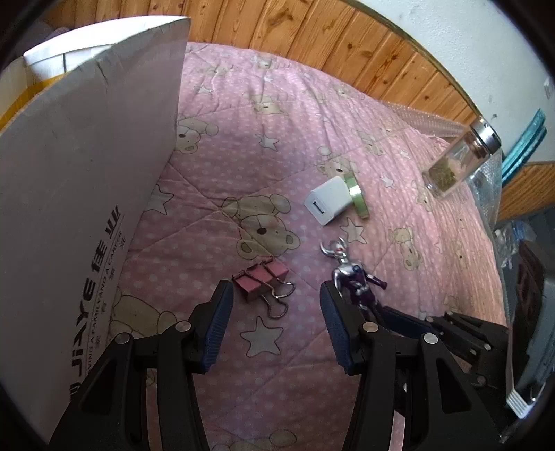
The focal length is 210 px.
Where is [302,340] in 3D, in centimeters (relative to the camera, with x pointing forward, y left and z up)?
(13.4, -1.9, -7.7)

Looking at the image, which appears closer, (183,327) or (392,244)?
(183,327)

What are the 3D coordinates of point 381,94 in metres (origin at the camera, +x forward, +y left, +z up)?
(0.442, -0.287, 0.366)

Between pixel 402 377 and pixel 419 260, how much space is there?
174 mm

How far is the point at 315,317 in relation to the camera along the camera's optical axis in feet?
0.475

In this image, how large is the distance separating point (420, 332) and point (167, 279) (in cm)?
19.1

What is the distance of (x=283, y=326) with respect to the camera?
0.135 metres

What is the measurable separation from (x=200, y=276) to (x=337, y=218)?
0.132m

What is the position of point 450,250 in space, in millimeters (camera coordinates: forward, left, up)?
(258, -282, -34)

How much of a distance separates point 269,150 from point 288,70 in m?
0.277

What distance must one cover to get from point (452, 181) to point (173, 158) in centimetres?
44.6

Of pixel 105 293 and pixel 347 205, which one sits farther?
pixel 347 205

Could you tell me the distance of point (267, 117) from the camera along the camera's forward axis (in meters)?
0.238

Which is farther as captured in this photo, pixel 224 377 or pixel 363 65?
pixel 363 65

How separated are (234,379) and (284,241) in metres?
0.106

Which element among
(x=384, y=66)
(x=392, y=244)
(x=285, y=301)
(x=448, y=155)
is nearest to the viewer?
(x=285, y=301)

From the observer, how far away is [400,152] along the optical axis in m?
0.337

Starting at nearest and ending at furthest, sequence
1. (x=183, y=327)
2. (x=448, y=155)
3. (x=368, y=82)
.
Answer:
(x=183, y=327)
(x=448, y=155)
(x=368, y=82)

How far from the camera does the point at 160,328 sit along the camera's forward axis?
10.8 centimetres

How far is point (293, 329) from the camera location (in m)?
0.136

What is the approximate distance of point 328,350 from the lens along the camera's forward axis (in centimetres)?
13.5

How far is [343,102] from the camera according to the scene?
0.357 m

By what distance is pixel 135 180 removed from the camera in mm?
105
